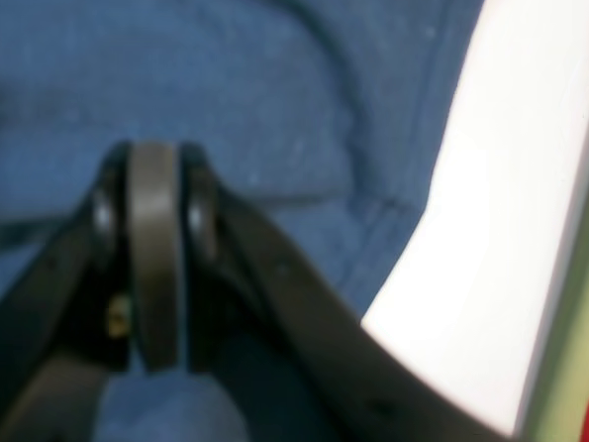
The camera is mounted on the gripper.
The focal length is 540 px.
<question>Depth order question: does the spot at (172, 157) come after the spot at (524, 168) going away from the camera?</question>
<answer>No.</answer>
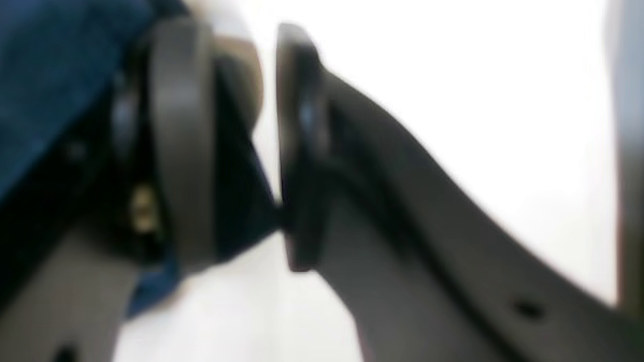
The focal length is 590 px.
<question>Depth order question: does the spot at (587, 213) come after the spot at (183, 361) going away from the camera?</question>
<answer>Yes.</answer>
